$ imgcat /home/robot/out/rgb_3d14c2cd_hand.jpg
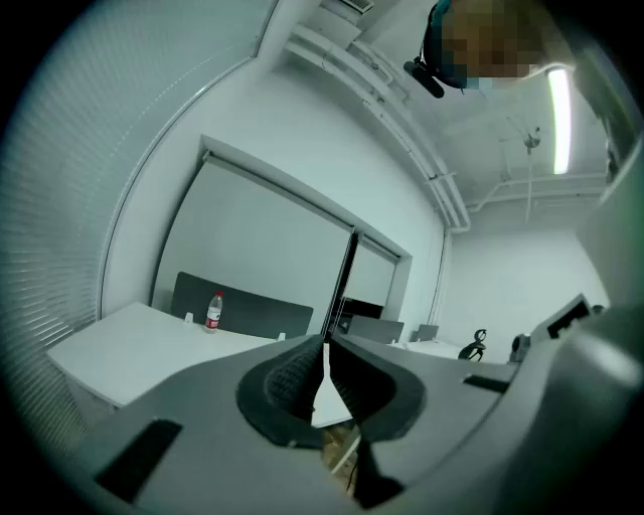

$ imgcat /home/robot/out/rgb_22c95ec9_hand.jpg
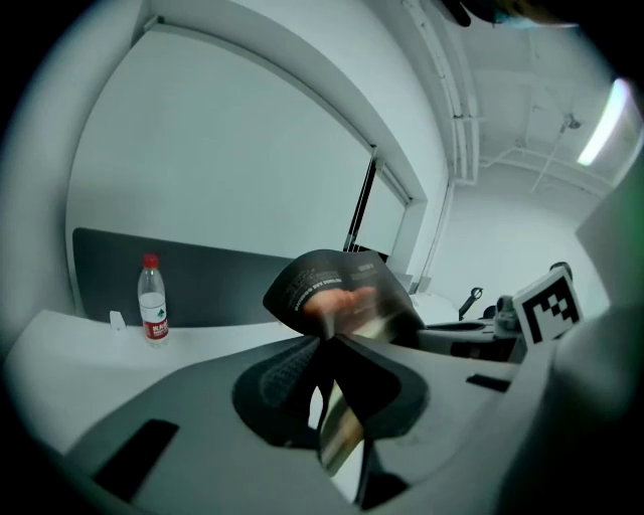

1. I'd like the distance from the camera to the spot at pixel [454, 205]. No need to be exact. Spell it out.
Two hundred six centimetres
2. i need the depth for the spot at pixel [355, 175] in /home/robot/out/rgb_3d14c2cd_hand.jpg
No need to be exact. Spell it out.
One hundred nineteen centimetres
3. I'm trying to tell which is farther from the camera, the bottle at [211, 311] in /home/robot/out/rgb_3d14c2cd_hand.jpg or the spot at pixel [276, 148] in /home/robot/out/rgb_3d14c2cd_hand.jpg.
The spot at pixel [276, 148] in /home/robot/out/rgb_3d14c2cd_hand.jpg
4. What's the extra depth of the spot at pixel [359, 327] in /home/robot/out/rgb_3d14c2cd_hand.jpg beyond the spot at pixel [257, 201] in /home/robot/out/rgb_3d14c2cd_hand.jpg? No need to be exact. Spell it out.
Nineteen centimetres
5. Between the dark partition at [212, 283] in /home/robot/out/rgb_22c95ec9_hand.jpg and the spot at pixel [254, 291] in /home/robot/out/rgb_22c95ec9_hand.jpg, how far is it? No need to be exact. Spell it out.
Twelve centimetres
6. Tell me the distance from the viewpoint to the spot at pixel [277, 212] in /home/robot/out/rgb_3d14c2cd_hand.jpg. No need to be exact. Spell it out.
One hundred one centimetres
